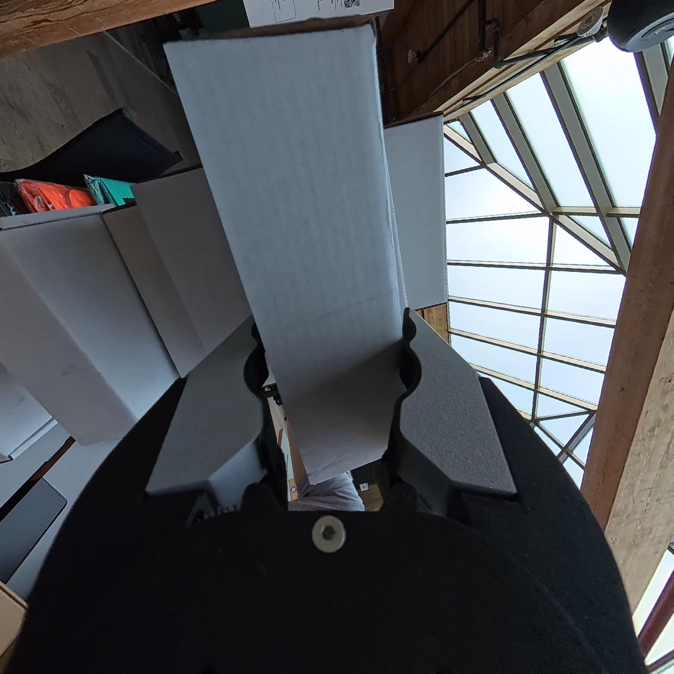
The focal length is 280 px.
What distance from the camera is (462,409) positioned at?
0.259 feet

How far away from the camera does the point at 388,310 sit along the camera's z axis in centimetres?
10.3

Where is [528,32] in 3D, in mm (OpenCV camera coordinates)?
(1241, -1975, 1836)

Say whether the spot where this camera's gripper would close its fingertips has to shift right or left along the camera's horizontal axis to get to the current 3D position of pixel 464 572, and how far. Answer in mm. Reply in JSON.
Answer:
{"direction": "right", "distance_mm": 21}

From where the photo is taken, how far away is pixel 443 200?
23.0 cm

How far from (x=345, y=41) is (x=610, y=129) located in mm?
4454

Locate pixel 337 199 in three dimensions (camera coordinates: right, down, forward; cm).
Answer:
(0.0, -4.1, 8.4)

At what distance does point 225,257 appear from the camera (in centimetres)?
18.4

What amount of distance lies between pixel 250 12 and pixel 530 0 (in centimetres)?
256.7

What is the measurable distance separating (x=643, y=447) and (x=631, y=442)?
10.0 centimetres

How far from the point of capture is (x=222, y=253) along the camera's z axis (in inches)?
7.22

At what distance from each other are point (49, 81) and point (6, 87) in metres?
0.48

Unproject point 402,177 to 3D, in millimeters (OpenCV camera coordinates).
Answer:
(49, -120, 214)

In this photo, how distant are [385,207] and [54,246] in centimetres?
20.5

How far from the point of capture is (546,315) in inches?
195.66

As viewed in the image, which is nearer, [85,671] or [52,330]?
[85,671]

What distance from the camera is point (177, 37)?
150.84 inches

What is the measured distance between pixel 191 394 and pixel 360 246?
6.9cm

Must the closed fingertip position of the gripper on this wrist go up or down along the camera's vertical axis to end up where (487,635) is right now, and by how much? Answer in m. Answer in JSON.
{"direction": "down", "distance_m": 0.056}

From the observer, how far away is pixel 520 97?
136.28 inches

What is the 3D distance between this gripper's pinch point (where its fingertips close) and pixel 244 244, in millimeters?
75

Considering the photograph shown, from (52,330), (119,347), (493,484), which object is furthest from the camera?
(119,347)

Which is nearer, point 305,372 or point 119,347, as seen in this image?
point 305,372

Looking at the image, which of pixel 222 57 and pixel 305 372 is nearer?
pixel 222 57

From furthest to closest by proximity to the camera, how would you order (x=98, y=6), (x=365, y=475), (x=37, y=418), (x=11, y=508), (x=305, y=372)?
(x=365, y=475), (x=98, y=6), (x=11, y=508), (x=37, y=418), (x=305, y=372)

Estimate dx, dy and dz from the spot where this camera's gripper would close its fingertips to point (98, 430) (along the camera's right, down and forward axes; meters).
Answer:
(-0.173, 0.083, 0.053)

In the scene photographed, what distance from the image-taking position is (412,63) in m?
3.59
